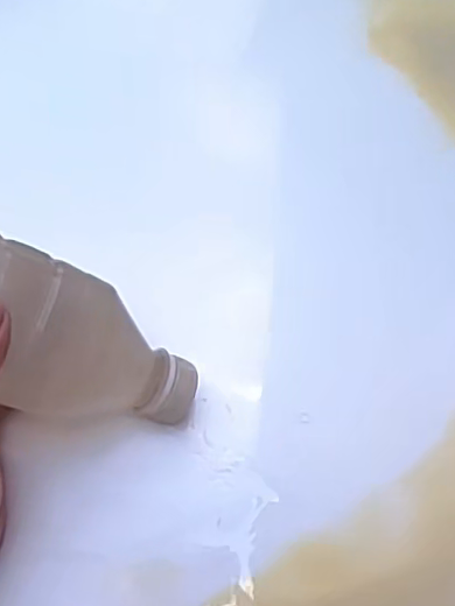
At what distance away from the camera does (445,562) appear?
0.32 meters

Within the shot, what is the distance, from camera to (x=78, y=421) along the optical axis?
1.040 ft

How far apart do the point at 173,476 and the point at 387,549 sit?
0.11m

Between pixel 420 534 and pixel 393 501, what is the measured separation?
0.78 inches

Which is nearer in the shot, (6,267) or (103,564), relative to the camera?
(6,267)

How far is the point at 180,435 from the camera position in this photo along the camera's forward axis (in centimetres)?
33.8

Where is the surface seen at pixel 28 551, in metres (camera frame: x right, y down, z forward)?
(-0.089, 0.113, 0.303)

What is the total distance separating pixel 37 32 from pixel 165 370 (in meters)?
0.31

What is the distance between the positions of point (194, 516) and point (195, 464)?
0.083 ft

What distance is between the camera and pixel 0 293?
0.903 ft

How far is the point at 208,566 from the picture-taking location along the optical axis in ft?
1.05

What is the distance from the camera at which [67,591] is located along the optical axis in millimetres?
301

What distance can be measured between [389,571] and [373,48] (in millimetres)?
336

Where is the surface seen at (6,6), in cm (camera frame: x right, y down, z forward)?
(-15.3, -20.4, 49.5)

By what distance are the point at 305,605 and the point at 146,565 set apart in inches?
3.02

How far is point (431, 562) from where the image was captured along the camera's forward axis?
0.32 meters

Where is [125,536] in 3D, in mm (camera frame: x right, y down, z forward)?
(-48, 110, 314)

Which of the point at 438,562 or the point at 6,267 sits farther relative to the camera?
the point at 438,562

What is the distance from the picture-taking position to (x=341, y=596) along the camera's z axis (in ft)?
1.03

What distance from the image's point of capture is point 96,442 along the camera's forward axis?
0.32 meters
